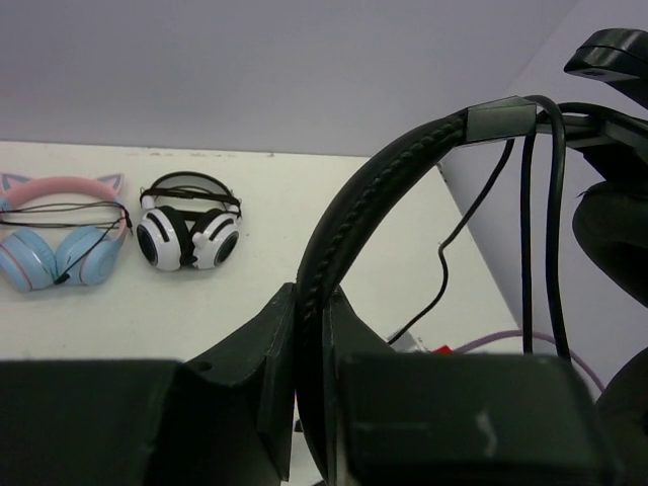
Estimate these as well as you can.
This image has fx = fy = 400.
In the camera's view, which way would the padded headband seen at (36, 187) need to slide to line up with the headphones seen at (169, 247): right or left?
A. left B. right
B
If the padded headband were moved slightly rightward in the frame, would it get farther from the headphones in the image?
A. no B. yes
A
